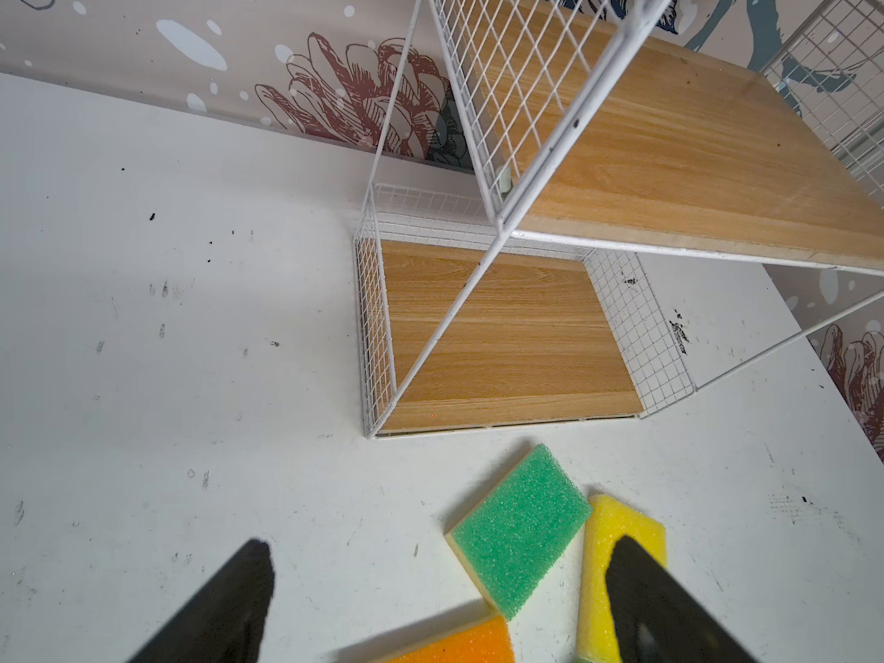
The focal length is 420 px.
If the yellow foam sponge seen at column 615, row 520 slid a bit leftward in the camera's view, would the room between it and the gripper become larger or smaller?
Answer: smaller
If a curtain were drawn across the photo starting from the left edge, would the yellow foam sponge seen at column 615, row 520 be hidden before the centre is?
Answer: no
